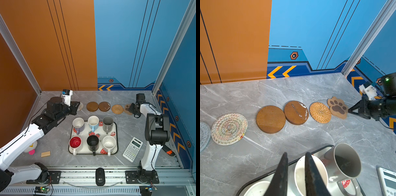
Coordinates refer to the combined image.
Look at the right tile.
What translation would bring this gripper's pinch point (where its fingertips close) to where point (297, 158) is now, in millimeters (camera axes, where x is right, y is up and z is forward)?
(-1, -141, 275)

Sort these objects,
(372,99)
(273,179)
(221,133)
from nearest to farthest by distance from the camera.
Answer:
(273,179), (221,133), (372,99)

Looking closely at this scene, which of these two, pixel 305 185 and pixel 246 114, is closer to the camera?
pixel 305 185

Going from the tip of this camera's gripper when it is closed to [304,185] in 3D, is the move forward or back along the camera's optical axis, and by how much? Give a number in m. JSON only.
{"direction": "forward", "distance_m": 0.159}

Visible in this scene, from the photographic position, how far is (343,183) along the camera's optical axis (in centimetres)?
36.0

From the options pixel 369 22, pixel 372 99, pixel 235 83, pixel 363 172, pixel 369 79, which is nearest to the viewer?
pixel 363 172

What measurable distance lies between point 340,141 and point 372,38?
597 millimetres

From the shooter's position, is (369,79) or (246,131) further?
(369,79)

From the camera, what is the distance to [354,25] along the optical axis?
0.577 metres

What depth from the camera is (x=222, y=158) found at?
31.6 cm

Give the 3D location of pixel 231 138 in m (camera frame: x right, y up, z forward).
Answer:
(-0.210, -0.118, 0.347)

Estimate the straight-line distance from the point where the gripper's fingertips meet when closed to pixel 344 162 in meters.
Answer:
0.308

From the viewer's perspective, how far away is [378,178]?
0.407m

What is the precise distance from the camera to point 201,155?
12.06 inches

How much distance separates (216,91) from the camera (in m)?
0.437

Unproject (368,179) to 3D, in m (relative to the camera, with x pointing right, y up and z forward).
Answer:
(0.250, -0.271, 0.394)

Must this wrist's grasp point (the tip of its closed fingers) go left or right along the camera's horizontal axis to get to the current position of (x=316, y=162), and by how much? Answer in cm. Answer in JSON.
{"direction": "right", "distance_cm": 4.9}

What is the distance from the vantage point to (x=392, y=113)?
0.356 metres

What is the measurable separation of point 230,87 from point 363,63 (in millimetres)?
789

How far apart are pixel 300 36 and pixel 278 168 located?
520mm

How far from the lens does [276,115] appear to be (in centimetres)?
43.4

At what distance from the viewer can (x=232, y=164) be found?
314mm

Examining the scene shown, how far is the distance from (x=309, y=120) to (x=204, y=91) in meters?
0.435

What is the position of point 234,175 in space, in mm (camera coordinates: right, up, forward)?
(-173, -197, 302)

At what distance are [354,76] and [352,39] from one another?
251 mm

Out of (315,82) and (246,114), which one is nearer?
(246,114)

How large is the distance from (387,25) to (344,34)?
22.9cm
